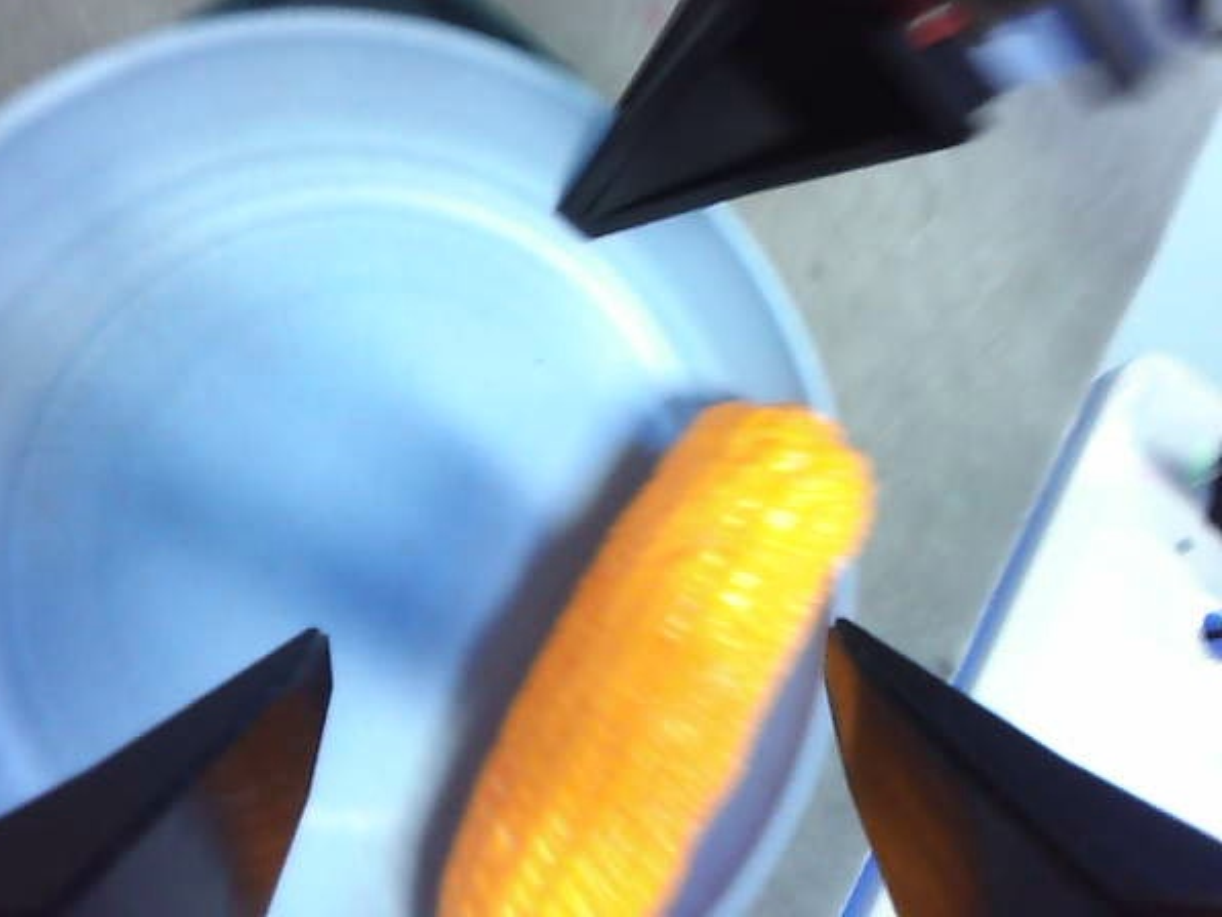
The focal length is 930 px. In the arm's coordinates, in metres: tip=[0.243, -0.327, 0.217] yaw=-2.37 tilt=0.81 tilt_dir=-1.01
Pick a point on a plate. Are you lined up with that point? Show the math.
Plate: pixel (372, 341)
Spot straight below the gripper: (455, 766)
Gap right in the picture: about -0.035 m
Gap up in the picture: about 0.092 m
Picture right, in the arm's axes = (cos(yaw), sin(yaw)) = (cos(-2.37), sin(-2.37)) = (-0.717, -0.697)
Picture up, in the arm's axes = (-sin(yaw), cos(yaw)) = (0.697, -0.717)
Move = gap right * picture right + gap up * picture up = -0.035 * (-0.717, -0.697) + 0.092 * (0.697, -0.717) = (0.089, -0.042) m
Goal = tip + move = (0.243, -0.327) + (0.089, -0.042) = (0.332, -0.369) m
Length of the move = sqrt(0.089^2 + (-0.042)^2) = 0.098 m
Lined up (within 0.02 m)? 0.098 >= 0.02, so no
